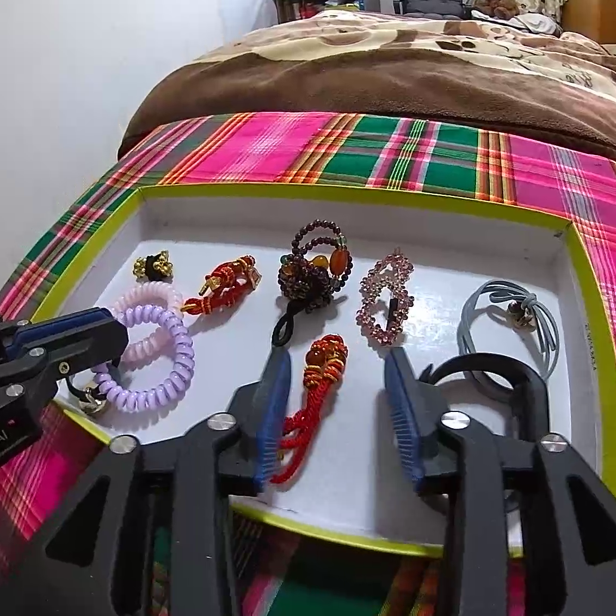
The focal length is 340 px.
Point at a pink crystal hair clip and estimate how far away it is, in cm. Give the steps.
Location: (390, 273)
Edge pixels: (368, 337), (403, 254)
Size in pixels = sqrt((403 - 368)^2 + (337 - 254)^2) = 90 px
Real size: about 4.4 cm
Distance from the camera = focal length * real size / size in pixels = 340 * 4.4 / 90 = 16.6 cm
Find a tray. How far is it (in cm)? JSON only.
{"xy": [351, 494], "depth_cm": 10.4}
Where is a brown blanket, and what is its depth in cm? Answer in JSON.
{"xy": [562, 91], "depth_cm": 53.3}
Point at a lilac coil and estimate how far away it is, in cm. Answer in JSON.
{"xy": [130, 401], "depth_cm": 12.3}
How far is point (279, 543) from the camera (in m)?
0.094
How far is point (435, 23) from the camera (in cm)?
99.6
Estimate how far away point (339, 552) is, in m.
0.090
